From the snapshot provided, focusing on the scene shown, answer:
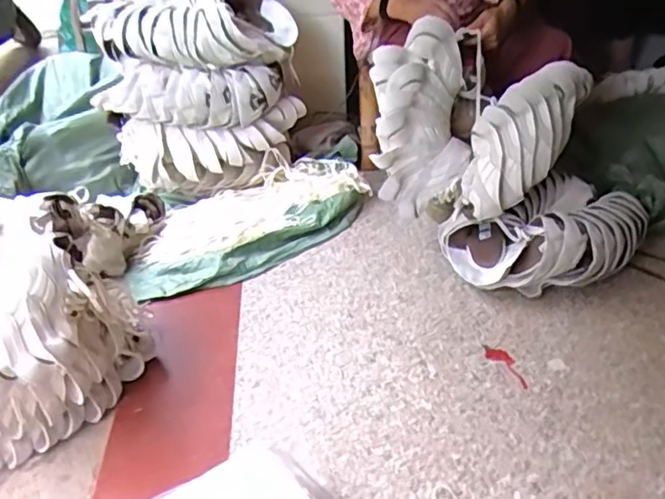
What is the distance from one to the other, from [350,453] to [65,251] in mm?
592

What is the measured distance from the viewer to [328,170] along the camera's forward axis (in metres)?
1.694

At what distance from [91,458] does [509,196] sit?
96.9cm

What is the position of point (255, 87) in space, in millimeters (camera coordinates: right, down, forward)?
(-197, -413, 1565)

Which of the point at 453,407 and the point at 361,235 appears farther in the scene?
the point at 361,235

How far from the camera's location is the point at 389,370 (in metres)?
1.194

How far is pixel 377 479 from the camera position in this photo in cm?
100.3

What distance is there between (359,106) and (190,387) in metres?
0.923

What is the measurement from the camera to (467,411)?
110.7 cm

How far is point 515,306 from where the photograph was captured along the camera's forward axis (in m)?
1.312

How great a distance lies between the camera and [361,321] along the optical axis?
1315mm

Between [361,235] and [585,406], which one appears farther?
[361,235]

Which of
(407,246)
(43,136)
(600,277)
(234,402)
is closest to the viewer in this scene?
(234,402)

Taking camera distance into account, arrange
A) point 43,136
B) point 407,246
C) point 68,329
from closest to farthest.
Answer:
point 68,329 < point 407,246 < point 43,136

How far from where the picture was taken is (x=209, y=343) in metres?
1.302

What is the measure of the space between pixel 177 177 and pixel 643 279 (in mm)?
1193

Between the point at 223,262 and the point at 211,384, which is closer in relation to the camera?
the point at 211,384

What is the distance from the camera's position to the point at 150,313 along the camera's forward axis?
136.6 cm

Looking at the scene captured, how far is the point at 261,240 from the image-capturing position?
151.0 cm

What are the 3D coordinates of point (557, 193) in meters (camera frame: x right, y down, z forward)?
(0.537, -0.134, 1.453)

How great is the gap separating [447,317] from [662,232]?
0.609 metres

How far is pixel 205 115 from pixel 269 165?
0.692 feet

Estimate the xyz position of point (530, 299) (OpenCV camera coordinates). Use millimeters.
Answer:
(427, 107, 1318)
